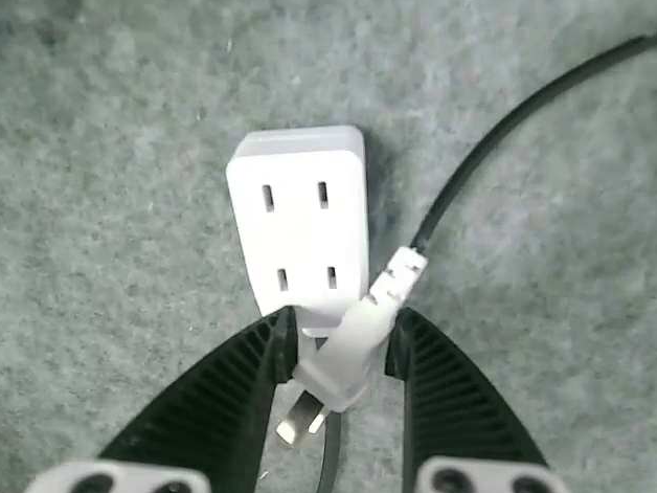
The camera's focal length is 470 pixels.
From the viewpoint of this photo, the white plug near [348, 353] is 11.4 cm away.
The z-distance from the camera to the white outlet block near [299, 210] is 10.0 cm.
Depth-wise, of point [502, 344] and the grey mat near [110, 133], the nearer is the grey mat near [110, 133].
